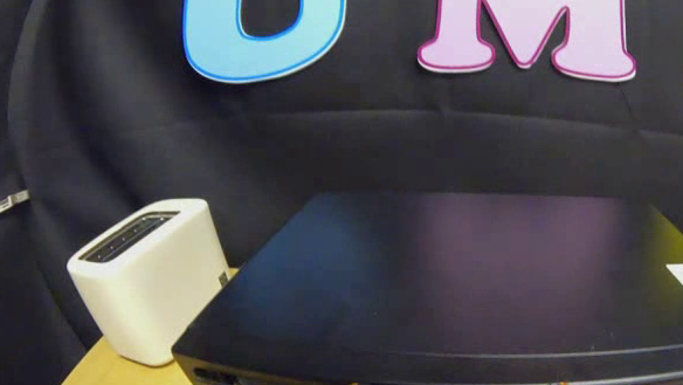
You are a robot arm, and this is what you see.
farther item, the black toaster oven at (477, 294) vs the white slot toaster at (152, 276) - the white slot toaster
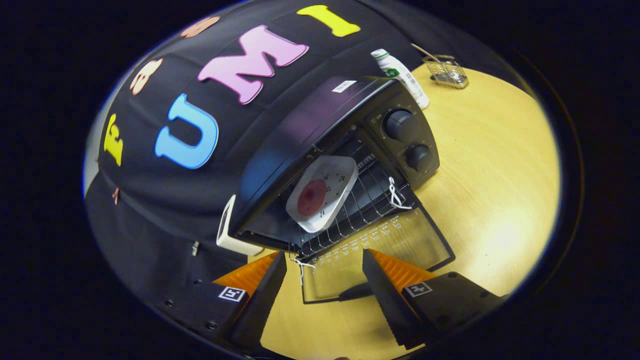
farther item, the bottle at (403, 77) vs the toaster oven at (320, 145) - the bottle
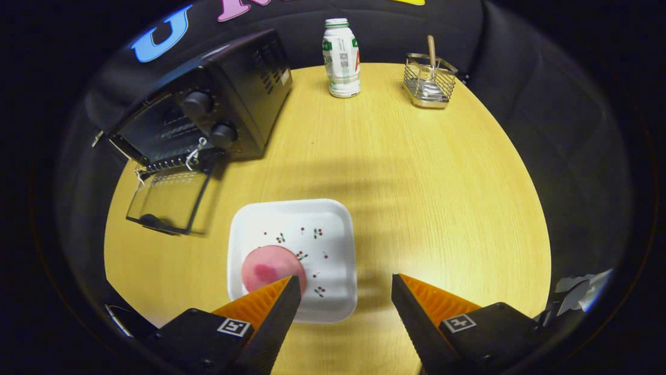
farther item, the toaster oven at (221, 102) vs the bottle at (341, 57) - the bottle
